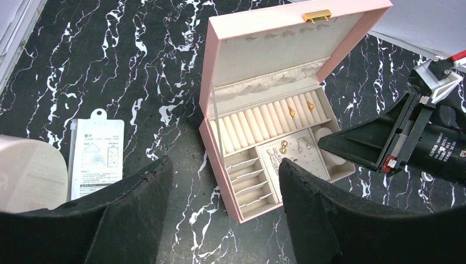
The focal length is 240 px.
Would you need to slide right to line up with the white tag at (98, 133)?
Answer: nope
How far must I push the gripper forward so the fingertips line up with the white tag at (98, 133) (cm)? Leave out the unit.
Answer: 17.5
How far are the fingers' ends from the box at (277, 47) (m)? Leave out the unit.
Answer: 0.212
